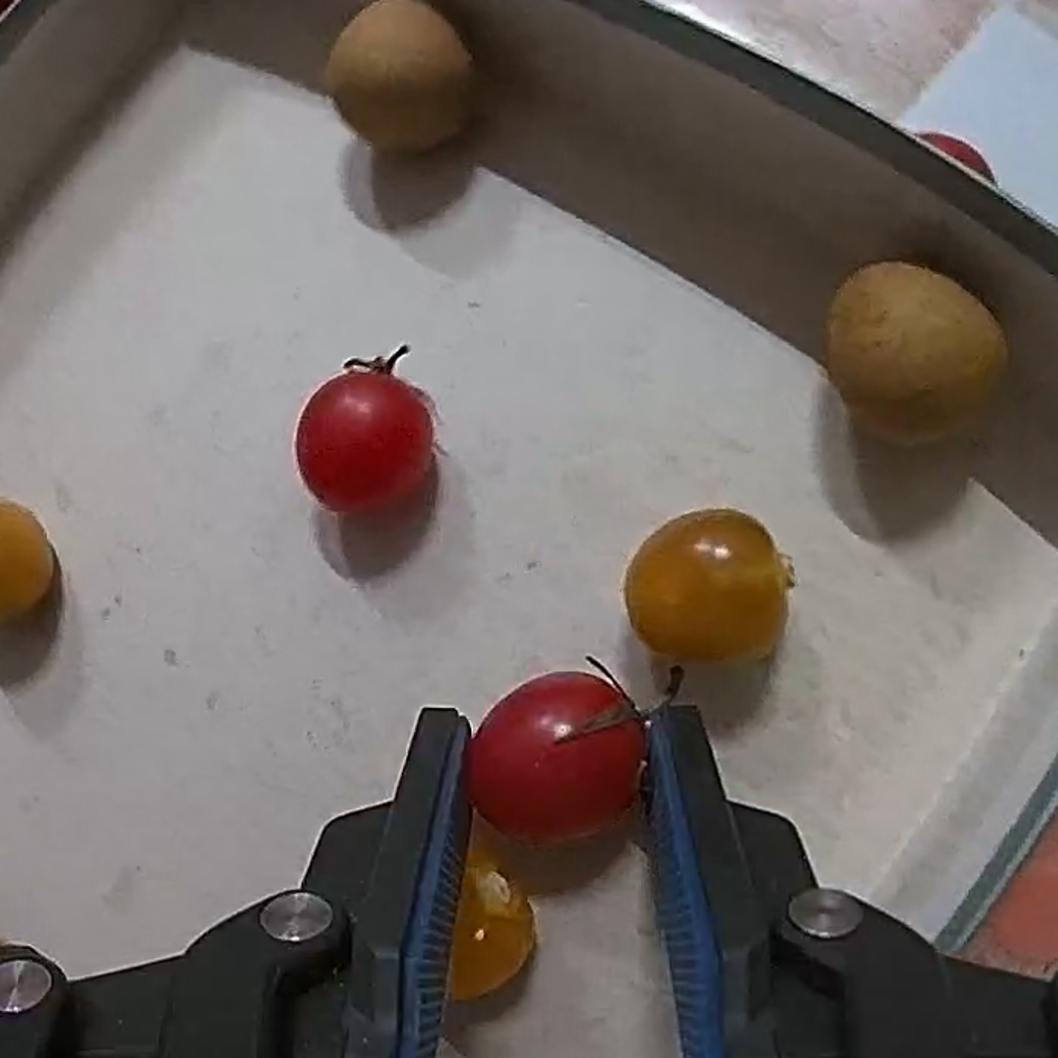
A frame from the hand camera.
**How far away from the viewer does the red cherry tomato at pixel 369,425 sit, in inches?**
around 4.9 inches

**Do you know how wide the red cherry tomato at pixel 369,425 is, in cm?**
around 2.0 centimeters

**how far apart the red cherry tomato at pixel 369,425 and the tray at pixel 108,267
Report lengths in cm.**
around 7.6 centimeters

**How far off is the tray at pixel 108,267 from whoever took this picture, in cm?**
around 15.8 centimeters

